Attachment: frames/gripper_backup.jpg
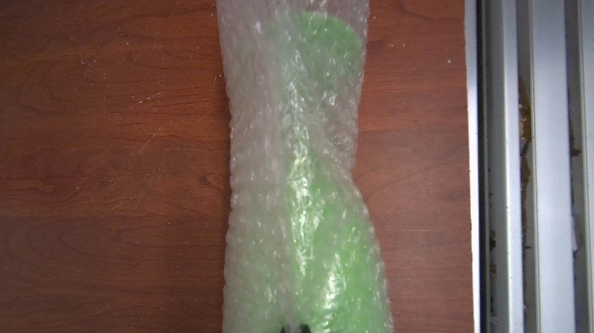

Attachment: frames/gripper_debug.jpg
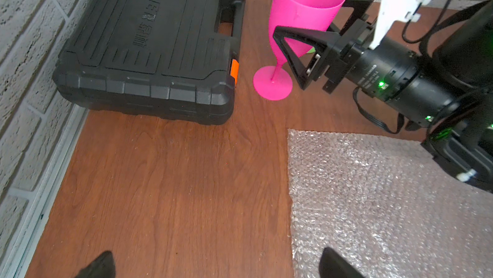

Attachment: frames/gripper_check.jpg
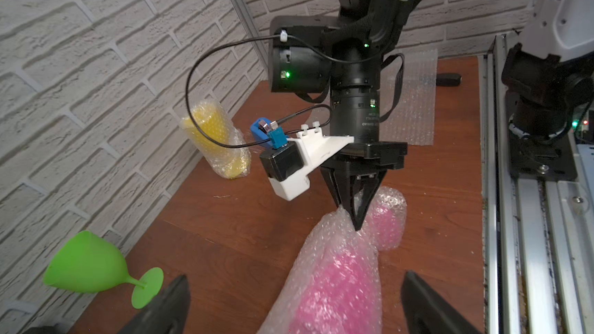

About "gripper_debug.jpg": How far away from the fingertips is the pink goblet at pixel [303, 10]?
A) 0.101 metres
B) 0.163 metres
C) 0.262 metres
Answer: C)
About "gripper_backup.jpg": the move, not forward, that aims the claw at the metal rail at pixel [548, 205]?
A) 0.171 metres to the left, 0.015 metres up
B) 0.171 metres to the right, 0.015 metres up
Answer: B)
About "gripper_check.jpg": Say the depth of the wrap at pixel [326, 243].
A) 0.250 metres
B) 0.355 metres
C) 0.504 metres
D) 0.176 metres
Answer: A)
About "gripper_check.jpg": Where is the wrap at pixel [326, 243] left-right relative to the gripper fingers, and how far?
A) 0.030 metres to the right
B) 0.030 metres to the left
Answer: A)
